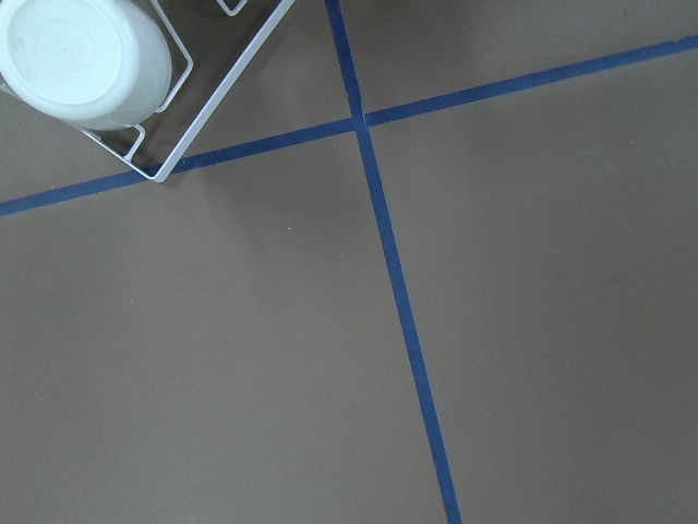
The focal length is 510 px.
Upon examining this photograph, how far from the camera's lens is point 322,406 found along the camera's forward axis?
0.365m

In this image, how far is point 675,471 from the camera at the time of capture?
1.182ft

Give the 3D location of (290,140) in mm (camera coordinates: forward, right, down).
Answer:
(367, -43, -90)

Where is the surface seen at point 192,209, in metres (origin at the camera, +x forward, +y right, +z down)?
(0.368, -0.114, -0.041)

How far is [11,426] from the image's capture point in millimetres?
369

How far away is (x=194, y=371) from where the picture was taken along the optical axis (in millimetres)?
367

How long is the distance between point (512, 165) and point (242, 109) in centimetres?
19.8

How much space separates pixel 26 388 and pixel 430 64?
14.80 inches

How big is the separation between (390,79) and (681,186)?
221 mm

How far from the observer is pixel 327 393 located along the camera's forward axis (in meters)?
0.365

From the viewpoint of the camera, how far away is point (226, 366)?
1.204 ft

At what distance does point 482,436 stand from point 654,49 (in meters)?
0.304

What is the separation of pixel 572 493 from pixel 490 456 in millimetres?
64

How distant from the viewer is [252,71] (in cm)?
36.8

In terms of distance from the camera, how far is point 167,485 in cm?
36.7

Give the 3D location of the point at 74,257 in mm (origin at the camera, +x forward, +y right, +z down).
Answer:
(370, -200, -6)

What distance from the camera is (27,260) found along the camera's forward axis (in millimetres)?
370

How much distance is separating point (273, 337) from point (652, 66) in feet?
1.101
